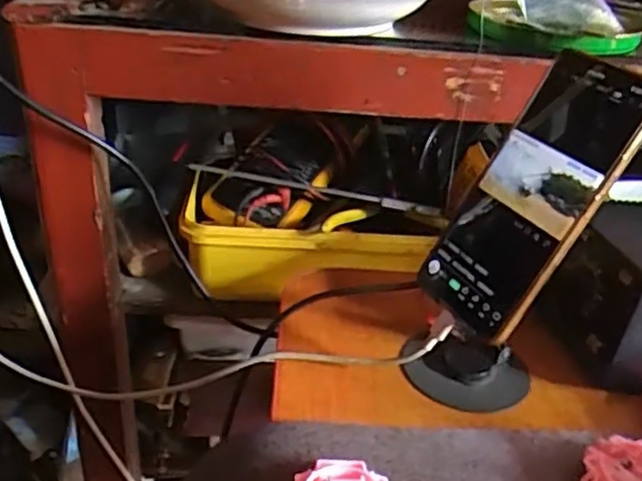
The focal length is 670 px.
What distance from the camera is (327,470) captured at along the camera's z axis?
33.3 cm

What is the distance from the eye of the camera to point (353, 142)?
26.84 inches

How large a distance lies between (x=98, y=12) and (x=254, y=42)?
10.9 cm

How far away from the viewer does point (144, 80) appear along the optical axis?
1.523 feet

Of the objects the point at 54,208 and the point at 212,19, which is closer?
the point at 212,19

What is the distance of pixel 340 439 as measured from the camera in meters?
0.370

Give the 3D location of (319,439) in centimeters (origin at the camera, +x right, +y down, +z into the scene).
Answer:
(-0.1, 10.9, 36.8)

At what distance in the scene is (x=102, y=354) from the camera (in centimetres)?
59.1

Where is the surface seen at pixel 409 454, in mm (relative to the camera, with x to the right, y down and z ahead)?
(49, 118, 368)

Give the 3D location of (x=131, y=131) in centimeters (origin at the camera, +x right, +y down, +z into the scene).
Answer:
(-20.8, -12.0, 74.0)

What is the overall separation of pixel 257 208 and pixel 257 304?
86 mm

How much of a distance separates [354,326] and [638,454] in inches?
7.73

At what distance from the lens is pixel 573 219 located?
0.360 m

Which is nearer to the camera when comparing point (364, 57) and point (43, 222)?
point (364, 57)

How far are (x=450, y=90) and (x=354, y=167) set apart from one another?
0.567 feet

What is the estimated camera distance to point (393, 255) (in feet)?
1.867

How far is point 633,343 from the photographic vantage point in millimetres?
409

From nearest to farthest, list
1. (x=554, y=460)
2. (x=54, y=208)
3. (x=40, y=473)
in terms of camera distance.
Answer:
(x=554, y=460) < (x=54, y=208) < (x=40, y=473)

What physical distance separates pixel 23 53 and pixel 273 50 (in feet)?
0.555

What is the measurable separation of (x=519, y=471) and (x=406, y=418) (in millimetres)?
72

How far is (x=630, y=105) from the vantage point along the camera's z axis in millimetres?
355

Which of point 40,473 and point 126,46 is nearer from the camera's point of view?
point 126,46

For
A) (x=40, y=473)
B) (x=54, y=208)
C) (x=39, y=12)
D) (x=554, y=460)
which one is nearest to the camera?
(x=554, y=460)
